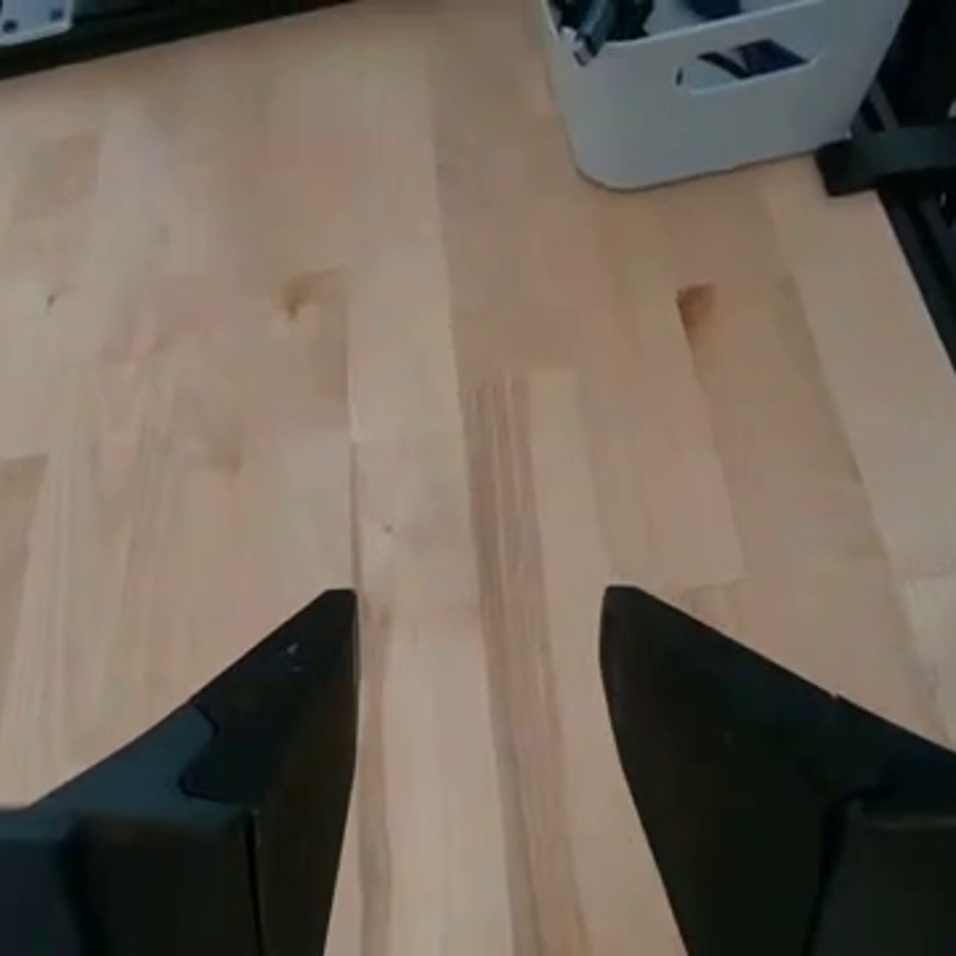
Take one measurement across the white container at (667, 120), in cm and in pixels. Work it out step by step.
True span ≈ 12.5 cm
Edge pixels: (556, 94), (864, 94)
Span in pixels = 864 - 556 = 308 px
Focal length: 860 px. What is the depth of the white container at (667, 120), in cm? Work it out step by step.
Depth = focal length * true span / span in pixels = 860 * 12.5 / 308 = 34.9 cm
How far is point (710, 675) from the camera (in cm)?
7.9
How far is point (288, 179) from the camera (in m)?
0.439
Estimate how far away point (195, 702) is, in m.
0.075
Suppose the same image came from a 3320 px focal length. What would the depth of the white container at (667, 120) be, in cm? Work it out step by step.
Depth = focal length * true span / span in pixels = 3320 * 12.5 / 308 = 134.7 cm
